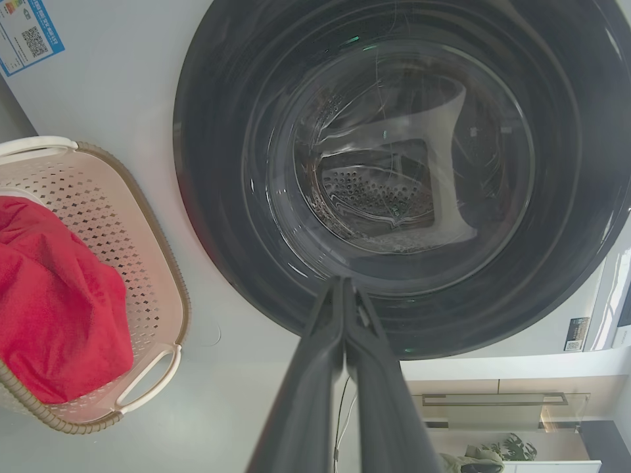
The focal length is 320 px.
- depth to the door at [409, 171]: 38.3 cm
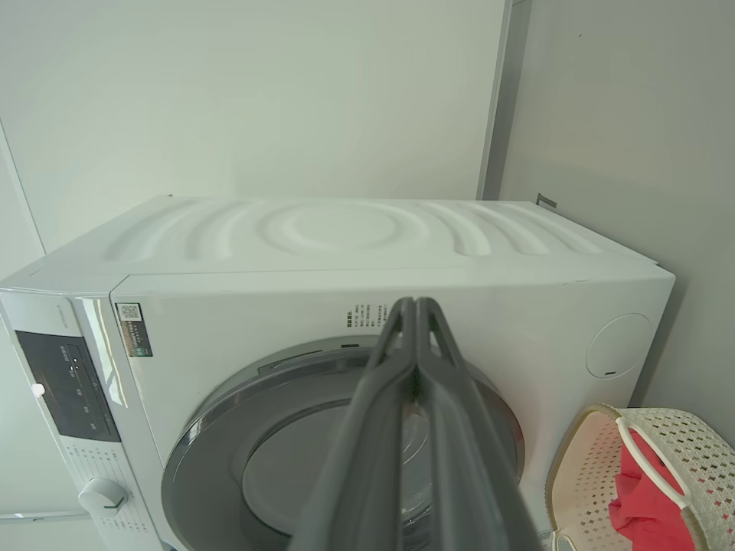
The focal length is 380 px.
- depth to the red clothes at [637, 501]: 39.7 cm
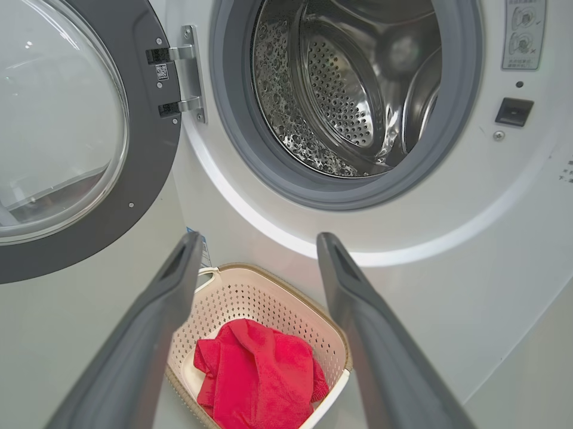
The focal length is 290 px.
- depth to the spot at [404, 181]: 34.7 cm
